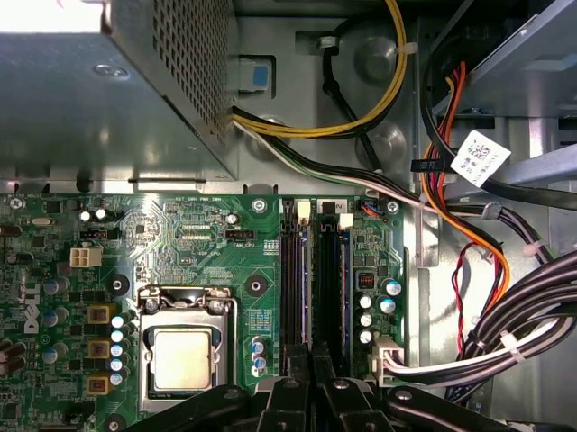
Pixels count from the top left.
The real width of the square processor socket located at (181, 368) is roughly 1.2 inches.
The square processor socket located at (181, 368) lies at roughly 7.3 inches from the camera.
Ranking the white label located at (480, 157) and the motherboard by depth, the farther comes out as the motherboard.
